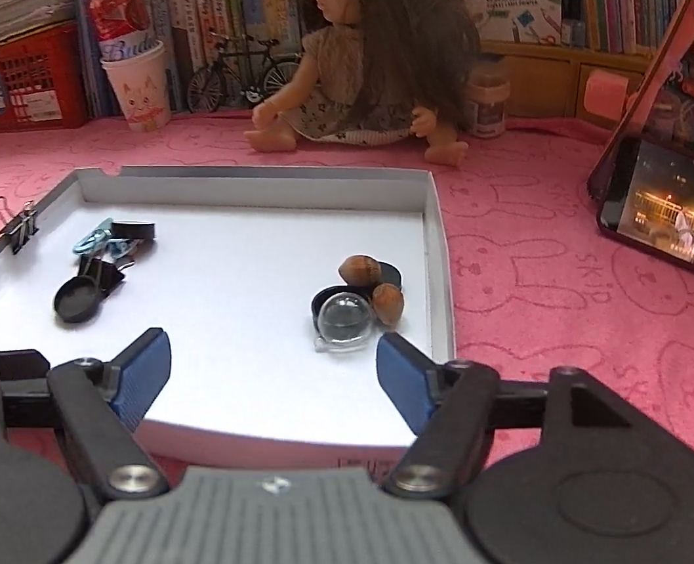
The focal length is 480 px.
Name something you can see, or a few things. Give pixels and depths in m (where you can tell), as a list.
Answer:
- clear ball [346, 322]
- doll [362, 65]: 0.421 m
- white shallow tray [434, 222]
- light blue clip [94, 240]: 0.315 m
- black round lid [77, 299]: 0.276 m

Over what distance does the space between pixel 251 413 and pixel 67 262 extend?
19.4 cm

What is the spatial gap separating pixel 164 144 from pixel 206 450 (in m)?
0.405

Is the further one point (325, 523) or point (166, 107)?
point (166, 107)

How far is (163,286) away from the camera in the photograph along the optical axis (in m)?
0.298

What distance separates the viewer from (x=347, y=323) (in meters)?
0.257

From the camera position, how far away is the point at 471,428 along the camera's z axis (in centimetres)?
7.5

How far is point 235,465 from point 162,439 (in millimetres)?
33

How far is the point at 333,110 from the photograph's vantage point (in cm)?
46.1

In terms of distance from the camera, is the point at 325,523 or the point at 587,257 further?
the point at 587,257

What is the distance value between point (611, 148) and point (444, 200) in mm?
145

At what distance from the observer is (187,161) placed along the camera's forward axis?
0.450m

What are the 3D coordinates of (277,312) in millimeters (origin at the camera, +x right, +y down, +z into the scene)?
(-40, 18, 282)

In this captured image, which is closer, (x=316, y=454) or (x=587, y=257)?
(x=316, y=454)

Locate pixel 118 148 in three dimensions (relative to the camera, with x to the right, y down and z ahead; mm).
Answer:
(-258, -149, 498)

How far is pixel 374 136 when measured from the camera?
451 mm

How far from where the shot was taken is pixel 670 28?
0.259 m

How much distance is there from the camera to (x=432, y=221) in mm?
322
